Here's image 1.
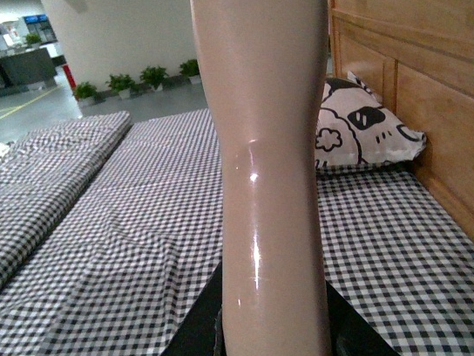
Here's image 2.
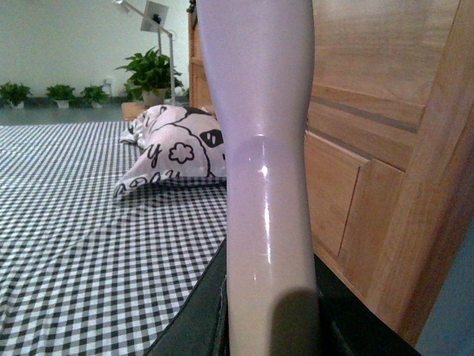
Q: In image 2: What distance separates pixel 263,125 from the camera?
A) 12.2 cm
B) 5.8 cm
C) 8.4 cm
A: C
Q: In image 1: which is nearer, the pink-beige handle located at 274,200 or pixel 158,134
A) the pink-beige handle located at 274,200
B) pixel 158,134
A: A
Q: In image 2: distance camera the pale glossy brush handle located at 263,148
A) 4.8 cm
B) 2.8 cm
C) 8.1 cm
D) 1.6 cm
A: C
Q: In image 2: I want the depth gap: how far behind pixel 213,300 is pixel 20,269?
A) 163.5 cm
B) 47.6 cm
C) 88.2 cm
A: B
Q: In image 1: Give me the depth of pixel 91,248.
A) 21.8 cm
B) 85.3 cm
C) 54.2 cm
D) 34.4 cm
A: B
